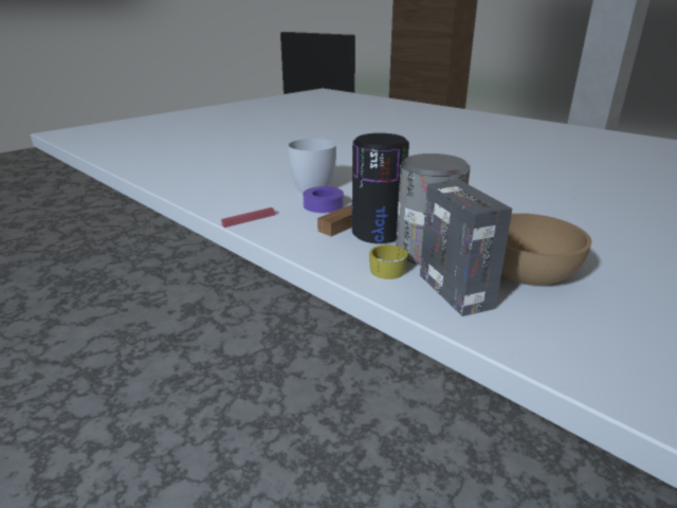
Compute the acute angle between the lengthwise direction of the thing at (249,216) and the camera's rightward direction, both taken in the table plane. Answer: roughly 34°
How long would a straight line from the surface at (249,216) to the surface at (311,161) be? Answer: roughly 13.3 cm
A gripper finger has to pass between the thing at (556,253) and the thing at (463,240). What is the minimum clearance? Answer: roughly 2.5 cm
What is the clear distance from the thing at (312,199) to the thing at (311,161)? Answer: roughly 1.3 cm
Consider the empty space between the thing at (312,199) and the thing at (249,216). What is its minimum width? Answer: roughly 4.7 cm
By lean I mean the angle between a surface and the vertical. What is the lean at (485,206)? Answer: roughly 88°
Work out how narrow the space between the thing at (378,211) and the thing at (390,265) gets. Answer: roughly 4.3 cm
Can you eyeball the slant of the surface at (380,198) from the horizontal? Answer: roughly 90°
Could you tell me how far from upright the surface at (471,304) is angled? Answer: roughly 0°
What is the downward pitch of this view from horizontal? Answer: roughly 27°
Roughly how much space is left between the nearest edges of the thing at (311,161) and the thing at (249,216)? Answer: roughly 8.4 cm
